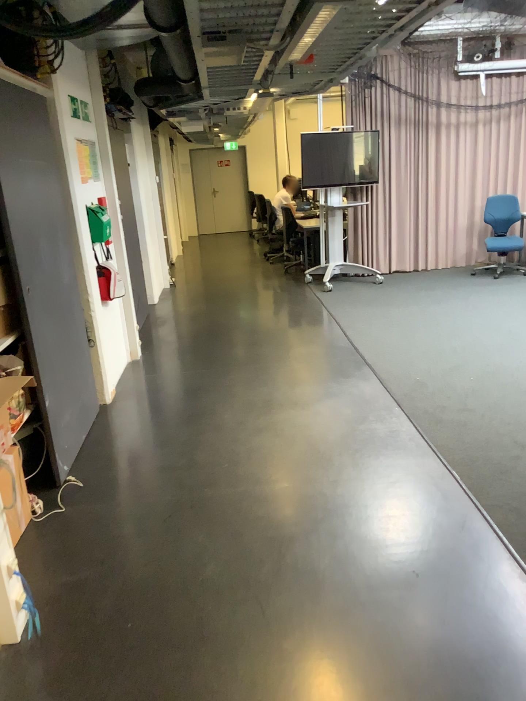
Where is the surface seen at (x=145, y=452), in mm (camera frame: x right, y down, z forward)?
(-681, 637, 3398)

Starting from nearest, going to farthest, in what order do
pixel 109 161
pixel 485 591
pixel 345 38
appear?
pixel 485 591
pixel 345 38
pixel 109 161

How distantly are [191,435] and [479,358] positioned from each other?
2326 mm

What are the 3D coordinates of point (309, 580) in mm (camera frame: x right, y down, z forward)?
(185, 924, 2260)

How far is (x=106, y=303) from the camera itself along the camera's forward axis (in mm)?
4395

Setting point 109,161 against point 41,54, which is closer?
point 41,54

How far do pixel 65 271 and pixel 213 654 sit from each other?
2.37 metres

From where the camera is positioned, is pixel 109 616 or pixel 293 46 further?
pixel 293 46

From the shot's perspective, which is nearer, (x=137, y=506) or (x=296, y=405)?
(x=137, y=506)

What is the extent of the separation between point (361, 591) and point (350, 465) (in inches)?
37.4

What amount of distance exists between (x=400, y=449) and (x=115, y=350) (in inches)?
94.6

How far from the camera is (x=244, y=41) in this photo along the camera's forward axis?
98.7 inches

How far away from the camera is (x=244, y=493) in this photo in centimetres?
290

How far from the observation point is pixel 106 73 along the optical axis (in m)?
4.73

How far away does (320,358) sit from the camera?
15.6 feet

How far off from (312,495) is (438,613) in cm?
89

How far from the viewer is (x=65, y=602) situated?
88.3 inches

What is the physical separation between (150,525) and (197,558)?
0.35 m

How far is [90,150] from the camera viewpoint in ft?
14.1

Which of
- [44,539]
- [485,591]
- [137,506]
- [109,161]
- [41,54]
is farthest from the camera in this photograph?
[109,161]

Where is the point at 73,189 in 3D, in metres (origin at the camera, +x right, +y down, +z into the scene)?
(-1.22, -1.00, 3.79)

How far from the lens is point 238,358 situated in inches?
194

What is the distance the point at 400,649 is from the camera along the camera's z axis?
1.93 meters
